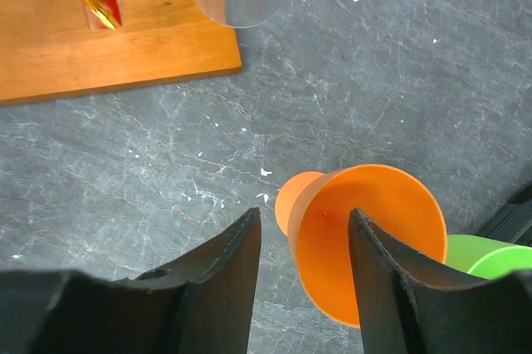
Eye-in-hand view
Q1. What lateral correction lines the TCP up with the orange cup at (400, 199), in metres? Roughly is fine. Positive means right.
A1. 0.05

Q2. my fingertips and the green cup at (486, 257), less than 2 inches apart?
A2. nope

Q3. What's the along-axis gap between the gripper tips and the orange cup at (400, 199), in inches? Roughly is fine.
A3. 1

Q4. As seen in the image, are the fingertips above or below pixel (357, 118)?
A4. below

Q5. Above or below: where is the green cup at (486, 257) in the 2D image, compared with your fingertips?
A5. below

